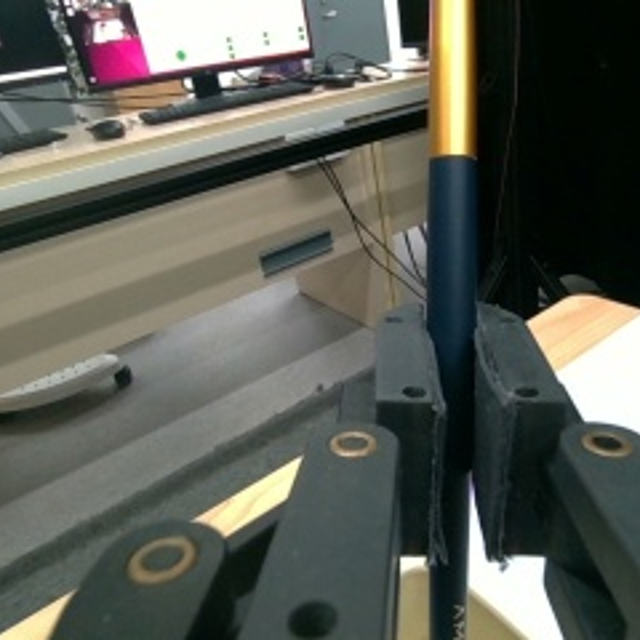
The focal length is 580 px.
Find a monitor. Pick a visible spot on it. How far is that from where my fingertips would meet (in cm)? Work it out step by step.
Where the fingertips would meet: at (437, 356), depth ≈ 11.4 cm
Monitor: at (137, 41), depth ≈ 142.5 cm
Ahead = object depth - fingertip depth = 142.5 - 11.4 = 131.1 cm
Right of the fingertips ≈ -63.1 cm
Down from the fingertips ≈ -69.5 cm
Total distance = √(ahead² + right² + down²) = √(131.1² + (-63.1)² + (-69.5)²) = 161.2 cm
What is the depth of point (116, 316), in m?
1.26
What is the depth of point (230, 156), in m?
1.02
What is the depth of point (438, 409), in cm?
7.9
